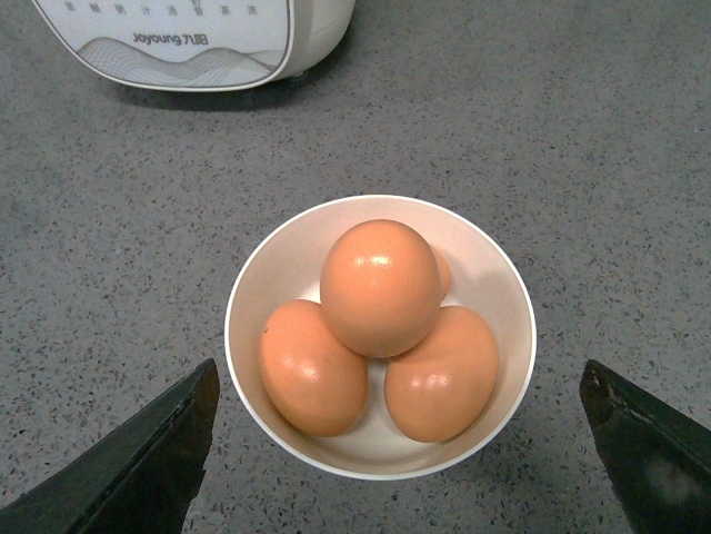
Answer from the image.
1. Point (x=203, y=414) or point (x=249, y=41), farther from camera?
Point (x=249, y=41) is further.
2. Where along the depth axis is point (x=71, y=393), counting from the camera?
Depth: 7.9 in.
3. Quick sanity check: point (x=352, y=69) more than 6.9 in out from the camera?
yes
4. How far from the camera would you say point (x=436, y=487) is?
Point (x=436, y=487) sits about 7.0 in away.
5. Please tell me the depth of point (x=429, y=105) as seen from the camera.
11.9 in.
